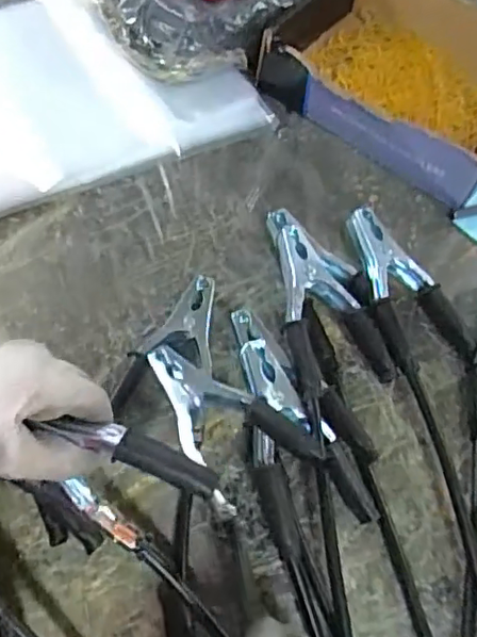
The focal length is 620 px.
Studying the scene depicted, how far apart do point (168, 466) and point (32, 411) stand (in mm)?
83

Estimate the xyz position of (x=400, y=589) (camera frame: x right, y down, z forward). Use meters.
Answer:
(0.110, 0.185, 0.449)

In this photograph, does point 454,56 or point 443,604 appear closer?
point 443,604

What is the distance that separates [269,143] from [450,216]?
0.614 feet

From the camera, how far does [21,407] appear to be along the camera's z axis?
1.106 ft

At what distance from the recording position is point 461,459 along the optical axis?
1.617ft

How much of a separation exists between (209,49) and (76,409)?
0.399 meters

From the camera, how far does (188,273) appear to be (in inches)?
21.11

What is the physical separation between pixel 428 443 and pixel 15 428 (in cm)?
31.5

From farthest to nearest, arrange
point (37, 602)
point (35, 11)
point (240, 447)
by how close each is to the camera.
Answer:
point (35, 11) > point (240, 447) > point (37, 602)

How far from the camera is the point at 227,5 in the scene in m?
0.591

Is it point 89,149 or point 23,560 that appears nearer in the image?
point 23,560

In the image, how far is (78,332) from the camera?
51.2 cm

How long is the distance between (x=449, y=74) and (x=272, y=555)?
51.1 cm

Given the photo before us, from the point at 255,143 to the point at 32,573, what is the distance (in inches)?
16.87

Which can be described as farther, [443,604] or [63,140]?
[63,140]

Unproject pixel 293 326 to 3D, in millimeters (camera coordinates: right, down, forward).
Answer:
(41, 5, 475)

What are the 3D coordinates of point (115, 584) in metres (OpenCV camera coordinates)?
(-0.085, 0.180, 0.428)

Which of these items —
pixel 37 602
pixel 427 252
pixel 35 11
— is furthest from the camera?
pixel 35 11

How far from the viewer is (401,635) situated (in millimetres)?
435

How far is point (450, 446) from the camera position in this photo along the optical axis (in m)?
0.496

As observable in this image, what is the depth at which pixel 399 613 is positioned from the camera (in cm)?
44.1

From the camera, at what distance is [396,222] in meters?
0.591
